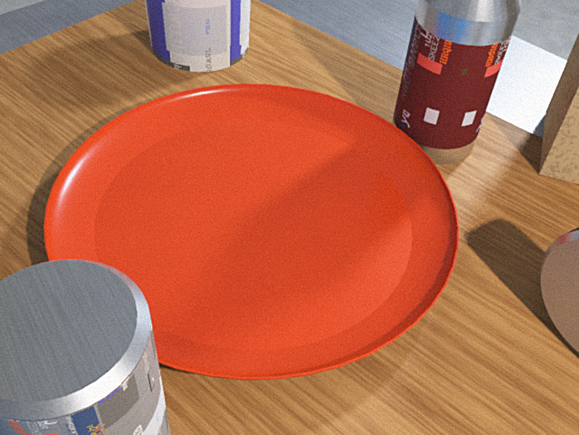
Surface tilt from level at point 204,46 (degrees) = 88
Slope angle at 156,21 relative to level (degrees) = 88
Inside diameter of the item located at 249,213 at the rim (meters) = 0.262
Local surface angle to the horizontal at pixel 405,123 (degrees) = 90
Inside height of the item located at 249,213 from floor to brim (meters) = 0.016
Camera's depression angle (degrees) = 45
